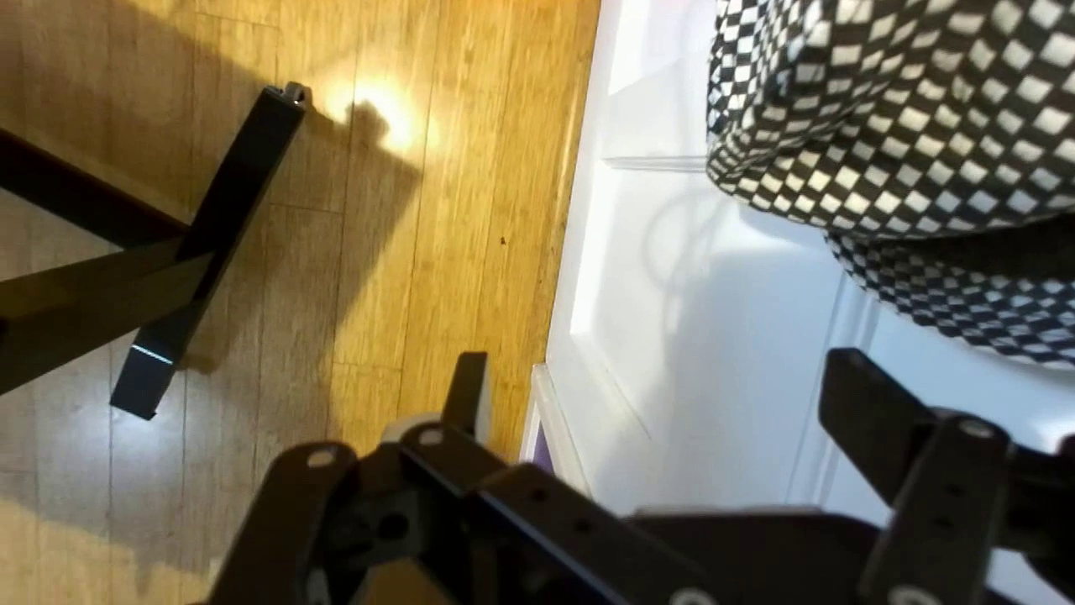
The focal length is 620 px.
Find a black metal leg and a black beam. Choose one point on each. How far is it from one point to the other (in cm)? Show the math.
Black metal leg: at (263, 139), depth ≈ 103.8 cm
Black beam: at (43, 179), depth ≈ 100.8 cm
Gap in the image plane ≈ 35.4 cm
Depth gap = 103.8 − 100.8 = 3.0 cm
Straight-line distance = √(gap in the image plane² + depth gap²) = √(35.4² + 3.0²) = 35.5 cm
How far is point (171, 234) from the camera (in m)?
1.053
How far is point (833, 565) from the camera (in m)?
0.085
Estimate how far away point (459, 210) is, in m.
1.246
